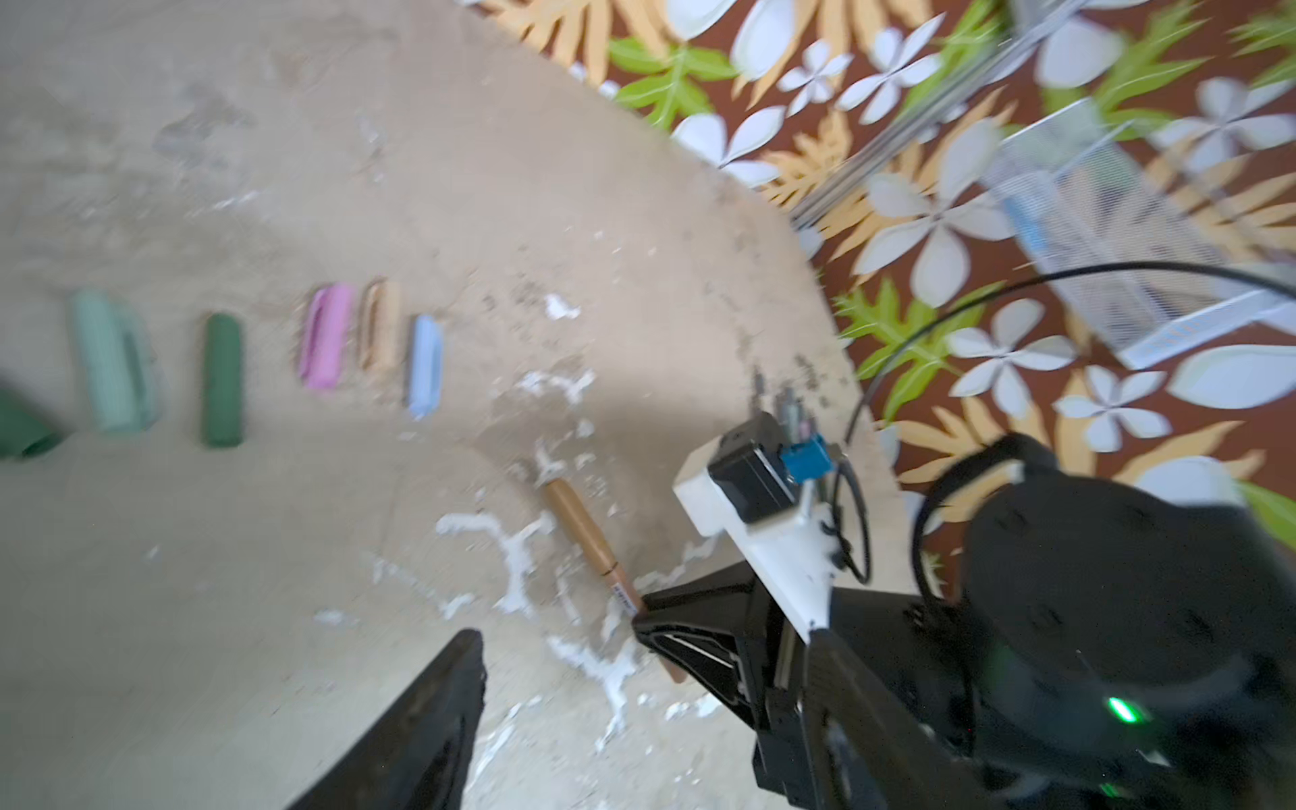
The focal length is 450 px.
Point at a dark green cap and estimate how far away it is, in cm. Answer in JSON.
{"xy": [223, 382], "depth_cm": 20.0}
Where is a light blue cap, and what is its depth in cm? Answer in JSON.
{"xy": [426, 365], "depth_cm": 26.6}
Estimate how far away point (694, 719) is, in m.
0.301
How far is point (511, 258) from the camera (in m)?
0.356
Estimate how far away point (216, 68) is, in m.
0.266
